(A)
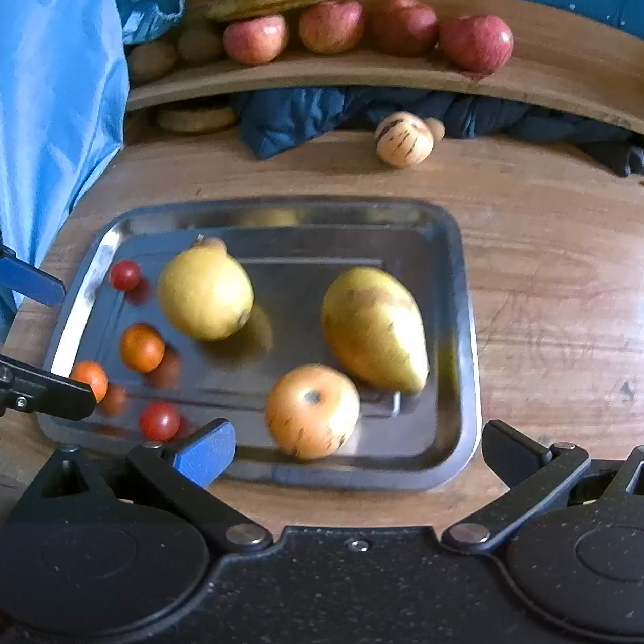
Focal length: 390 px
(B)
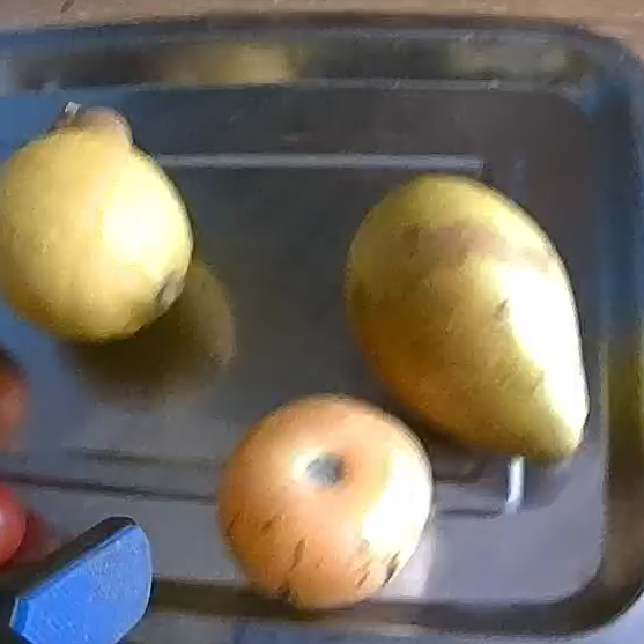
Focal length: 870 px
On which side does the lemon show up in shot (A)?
Left

